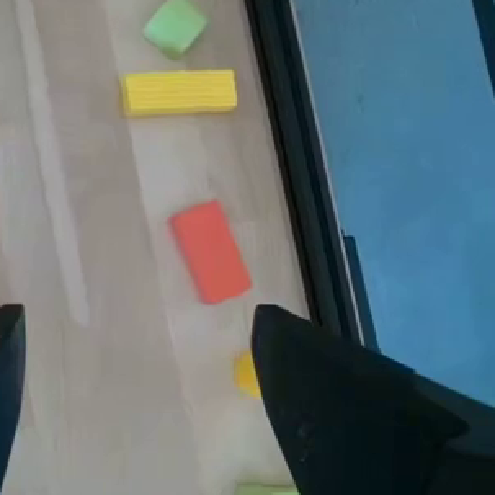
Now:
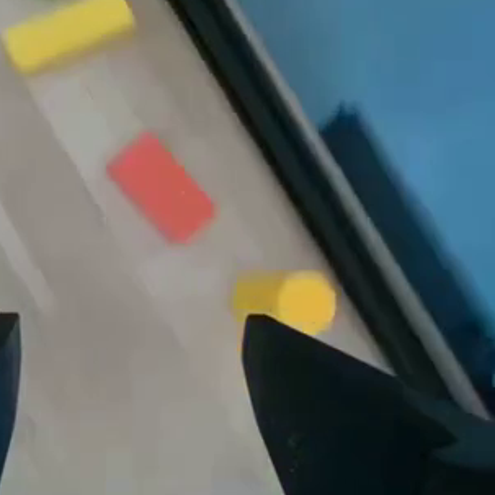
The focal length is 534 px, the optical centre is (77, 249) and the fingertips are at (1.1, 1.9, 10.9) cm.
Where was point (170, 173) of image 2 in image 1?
[223, 243]
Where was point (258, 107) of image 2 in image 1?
[311, 208]
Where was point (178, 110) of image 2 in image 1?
[246, 192]
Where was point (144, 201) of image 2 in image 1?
[194, 258]
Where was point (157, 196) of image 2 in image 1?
[206, 258]
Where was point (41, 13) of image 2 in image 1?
[162, 70]
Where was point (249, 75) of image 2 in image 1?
[311, 179]
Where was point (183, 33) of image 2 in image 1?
[269, 131]
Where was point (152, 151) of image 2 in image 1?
[213, 218]
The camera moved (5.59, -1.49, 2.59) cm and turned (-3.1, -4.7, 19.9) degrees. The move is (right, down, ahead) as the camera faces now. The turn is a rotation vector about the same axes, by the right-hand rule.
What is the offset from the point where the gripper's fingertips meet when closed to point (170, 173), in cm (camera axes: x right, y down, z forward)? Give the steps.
Same point in image 1: (223, 243)
Lens distortion: small
Without the rotation = (223, 243) rotated by (3.1, 4.7, -19.9) degrees = (255, 156)
Shift in x = 255 - 170 = 85 px
Pixels from centre = 255 - 77 = 178 px
Depth = (focal length * move right - pixels from centre * move ahead) / shift = (534 * 5.59 - 178 * 2.59) / 85 = (2985.06 - 461.02) / 85 = 2524.04 / 85 = 29.7 cm
Right of the camera = (x - centre x) * depth / focal length = (170 - 77) * 29.7 / 534 = 5.2 cm
Down from the camera = (y - centre y) * depth / focal length = (173 - 249) * 29.7 / 534 = -4.2 cm
Offset = (right, down, depth) - fingertips = (5.2, -4.2, 29.7) - (1.1, 1.9, 10.9) = (4.1, -6.1, 18.8) cm
Between the fingers? no
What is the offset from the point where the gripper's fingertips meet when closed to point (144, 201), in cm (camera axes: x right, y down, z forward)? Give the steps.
Same point in image 1: (194, 258)
Lens distortion: small
Without the rotation = (194, 258) rotated by (3.1, 4.7, -19.9) degrees = (231, 181)
Shift in x = 231 - 144 = 87 px
Pixels from centre = 231 - 77 = 154 px
Depth = (focal length * move right - pixels from centre * move ahead) / shift = (534 * 5.59 - 154 * 2.59) / 87 = (2985.06 - 398.86) / 87 = 2586.2 / 87 = 29.7 cm
Right of the camera = (x - centre x) * depth / focal length = (144 - 77) * 29.7 / 534 = 3.7 cm
Down from the camera = (y - centre y) * depth / focal length = (201 - 249) * 29.7 / 534 = -2.7 cm
Offset = (right, down, depth) - fingertips = (3.7, -2.7, 29.7) - (1.1, 1.9, 10.9) = (2.6, -4.6, 18.8) cm
Between the fingers? no
